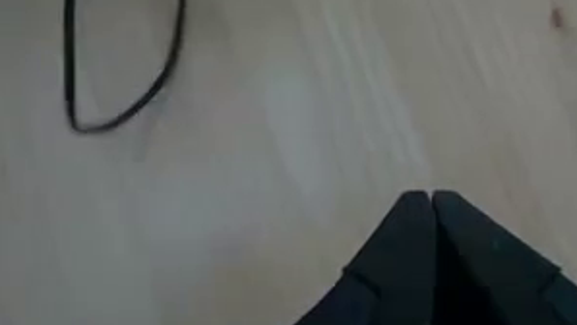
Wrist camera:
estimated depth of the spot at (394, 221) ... 9.1 cm
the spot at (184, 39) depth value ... 19.2 cm
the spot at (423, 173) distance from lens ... 18.1 cm
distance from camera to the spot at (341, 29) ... 18.7 cm
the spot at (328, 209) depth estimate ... 18.3 cm
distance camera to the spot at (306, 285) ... 18.2 cm
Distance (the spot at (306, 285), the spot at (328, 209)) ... 2.2 cm
